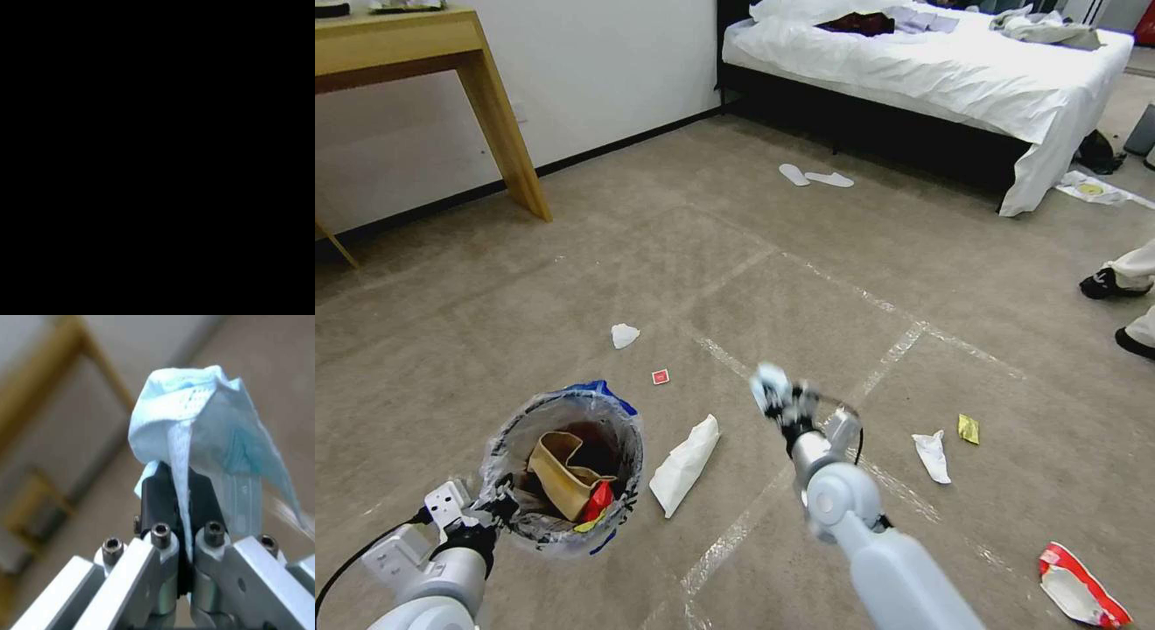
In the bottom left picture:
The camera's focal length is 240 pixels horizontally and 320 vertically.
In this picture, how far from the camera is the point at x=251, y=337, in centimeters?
133.9

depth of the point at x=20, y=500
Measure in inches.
63.8

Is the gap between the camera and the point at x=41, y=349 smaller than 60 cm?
Nope

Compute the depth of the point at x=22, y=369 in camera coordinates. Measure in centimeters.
125.8

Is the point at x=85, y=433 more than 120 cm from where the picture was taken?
Yep

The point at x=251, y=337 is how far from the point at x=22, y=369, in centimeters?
125.3

